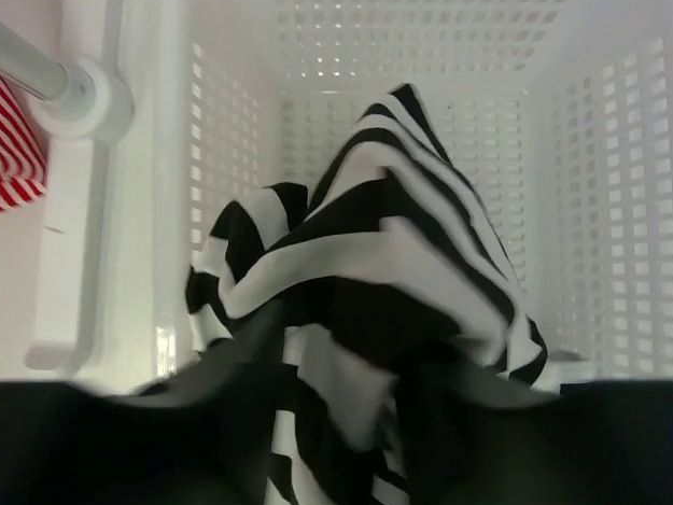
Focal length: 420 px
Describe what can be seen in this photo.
A crumpled black and white striped cloth is in a white perforated plastic basket, seen from above. Blurry dark gripper fingers reach in from the bottom edge. At the left, outside the basket, there is a white frame with a metal rod and part of something with red and white stripes.
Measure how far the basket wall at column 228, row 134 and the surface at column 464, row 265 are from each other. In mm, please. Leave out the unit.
169
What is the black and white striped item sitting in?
It is in a white plastic basket with rows of small holes.
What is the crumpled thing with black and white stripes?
A piece of striped cloth.
